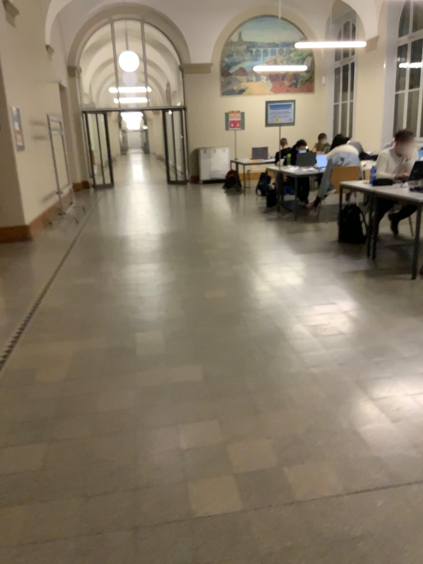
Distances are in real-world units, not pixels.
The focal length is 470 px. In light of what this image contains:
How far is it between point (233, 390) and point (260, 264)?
2.48 m

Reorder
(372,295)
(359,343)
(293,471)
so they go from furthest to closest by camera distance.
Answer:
(372,295), (359,343), (293,471)

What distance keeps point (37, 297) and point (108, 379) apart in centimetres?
172

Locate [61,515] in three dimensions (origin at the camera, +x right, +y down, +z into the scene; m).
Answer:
(-0.55, 0.88, 1.74)

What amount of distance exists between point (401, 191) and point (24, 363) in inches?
153

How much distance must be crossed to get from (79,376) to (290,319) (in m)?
1.60

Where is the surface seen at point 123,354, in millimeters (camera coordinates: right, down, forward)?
(-558, 505, 3023)

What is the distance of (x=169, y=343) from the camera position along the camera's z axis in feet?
10.4

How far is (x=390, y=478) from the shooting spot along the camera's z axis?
189 cm

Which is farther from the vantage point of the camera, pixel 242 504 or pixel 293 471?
pixel 293 471

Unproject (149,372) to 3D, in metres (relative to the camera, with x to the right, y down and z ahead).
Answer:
(-0.36, 0.57, 2.80)

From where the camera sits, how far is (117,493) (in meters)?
1.84

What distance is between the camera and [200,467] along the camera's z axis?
198 centimetres

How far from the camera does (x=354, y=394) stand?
2506mm

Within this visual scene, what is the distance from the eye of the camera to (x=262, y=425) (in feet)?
7.43

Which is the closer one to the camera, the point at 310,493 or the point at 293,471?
the point at 310,493

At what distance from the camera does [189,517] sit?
5.65ft

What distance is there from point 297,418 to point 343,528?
2.25ft

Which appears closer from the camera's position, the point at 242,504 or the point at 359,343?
the point at 242,504

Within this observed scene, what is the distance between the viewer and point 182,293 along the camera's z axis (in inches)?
164

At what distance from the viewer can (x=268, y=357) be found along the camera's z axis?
2957mm

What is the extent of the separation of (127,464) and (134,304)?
2.02 m

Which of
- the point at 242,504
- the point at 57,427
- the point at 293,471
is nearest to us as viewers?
the point at 242,504
